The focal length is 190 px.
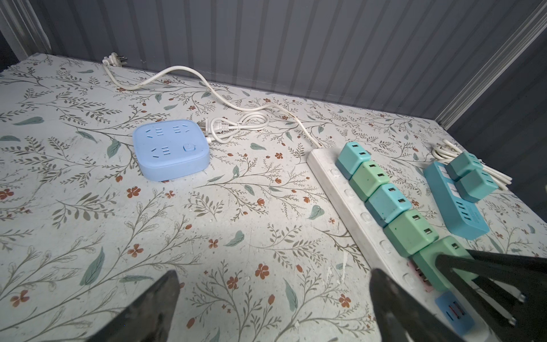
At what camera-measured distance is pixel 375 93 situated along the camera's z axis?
0.624 meters

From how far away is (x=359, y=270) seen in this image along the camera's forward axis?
10.26 inches

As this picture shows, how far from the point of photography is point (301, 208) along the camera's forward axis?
30.6 cm

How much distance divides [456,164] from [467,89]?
0.437 m

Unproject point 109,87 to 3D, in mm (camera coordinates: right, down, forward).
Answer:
(-333, -159, 389)

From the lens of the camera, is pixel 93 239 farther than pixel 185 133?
No

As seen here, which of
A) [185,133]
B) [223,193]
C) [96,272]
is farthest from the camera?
[185,133]

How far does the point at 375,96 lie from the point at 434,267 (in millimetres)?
549

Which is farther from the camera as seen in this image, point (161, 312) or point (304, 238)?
point (304, 238)

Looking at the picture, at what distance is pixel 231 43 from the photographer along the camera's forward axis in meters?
0.483

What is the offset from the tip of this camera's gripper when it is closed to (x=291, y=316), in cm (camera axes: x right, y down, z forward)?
(2.0, 9.8, 11.5)

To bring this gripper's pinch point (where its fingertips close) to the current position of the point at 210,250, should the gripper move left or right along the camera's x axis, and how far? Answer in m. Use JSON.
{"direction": "left", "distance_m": 0.076}

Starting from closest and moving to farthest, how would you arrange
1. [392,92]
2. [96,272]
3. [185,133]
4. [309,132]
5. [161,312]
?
[161,312]
[96,272]
[185,133]
[309,132]
[392,92]

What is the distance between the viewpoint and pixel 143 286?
197 millimetres

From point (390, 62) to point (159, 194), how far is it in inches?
26.15

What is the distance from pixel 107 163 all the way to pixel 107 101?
0.516ft

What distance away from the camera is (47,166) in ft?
0.837

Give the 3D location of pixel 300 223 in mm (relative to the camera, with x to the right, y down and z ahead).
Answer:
(39, 73, 287)

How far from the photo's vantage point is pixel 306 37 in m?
0.491

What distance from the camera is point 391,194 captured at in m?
0.260

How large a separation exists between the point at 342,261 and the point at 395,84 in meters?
0.586

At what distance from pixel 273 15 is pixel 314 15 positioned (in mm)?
100

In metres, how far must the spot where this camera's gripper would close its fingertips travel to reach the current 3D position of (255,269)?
0.152

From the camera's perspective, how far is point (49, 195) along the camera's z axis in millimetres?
233

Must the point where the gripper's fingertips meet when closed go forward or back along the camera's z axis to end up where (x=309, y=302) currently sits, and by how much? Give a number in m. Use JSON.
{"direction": "forward", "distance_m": 0.128}

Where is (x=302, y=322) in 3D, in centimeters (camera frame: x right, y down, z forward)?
(3.1, 15.3, 20.8)

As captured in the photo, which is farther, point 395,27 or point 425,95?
point 425,95
